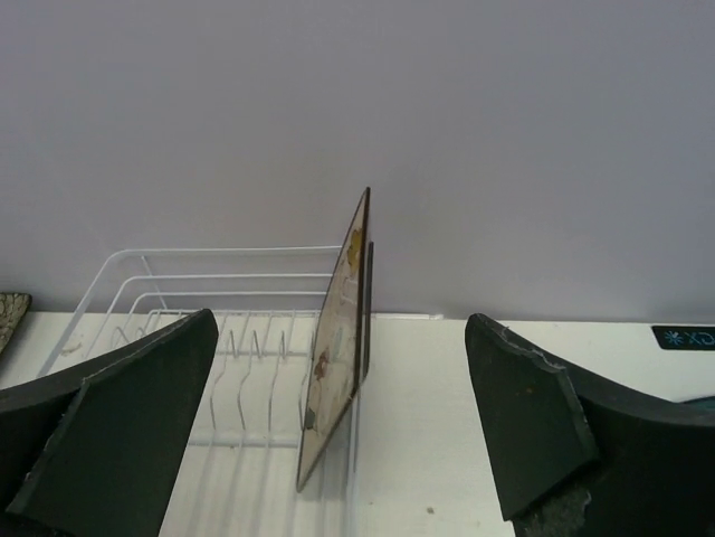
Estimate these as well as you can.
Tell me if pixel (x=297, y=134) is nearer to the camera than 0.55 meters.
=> Yes
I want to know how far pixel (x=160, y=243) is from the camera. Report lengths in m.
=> 0.504
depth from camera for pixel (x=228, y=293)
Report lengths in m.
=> 0.550
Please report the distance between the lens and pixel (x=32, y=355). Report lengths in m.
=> 0.542
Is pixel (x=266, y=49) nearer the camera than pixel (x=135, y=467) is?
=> No
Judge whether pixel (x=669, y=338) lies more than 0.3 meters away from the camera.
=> Yes
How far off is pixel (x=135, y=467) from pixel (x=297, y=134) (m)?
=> 0.333
